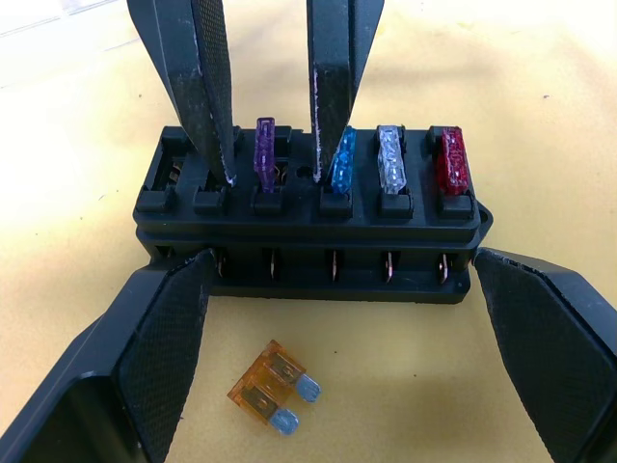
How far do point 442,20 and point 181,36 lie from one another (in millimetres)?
172

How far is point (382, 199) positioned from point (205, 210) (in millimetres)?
44

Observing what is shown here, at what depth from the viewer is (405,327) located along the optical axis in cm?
10.9

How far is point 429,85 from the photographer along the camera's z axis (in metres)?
0.168

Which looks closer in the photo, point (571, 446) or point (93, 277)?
point (571, 446)

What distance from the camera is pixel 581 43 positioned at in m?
0.181

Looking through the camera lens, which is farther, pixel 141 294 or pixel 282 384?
pixel 282 384

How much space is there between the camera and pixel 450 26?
7.67 inches

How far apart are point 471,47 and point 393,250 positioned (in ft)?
0.450

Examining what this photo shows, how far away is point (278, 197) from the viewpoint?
9.6 cm

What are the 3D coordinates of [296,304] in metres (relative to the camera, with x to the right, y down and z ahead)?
(-0.004, 0.022, 0.115)

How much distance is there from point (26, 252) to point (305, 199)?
10.1 centimetres

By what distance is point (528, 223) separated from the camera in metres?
0.125

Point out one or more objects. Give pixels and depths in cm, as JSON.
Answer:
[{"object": "orange fuse", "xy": [272, 387], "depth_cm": 9.9}]

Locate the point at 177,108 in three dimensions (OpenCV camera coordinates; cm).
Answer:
(-2.8, -2.6, 8.2)

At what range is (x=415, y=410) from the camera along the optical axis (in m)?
0.097

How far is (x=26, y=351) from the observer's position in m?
0.109

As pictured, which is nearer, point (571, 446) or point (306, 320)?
point (571, 446)
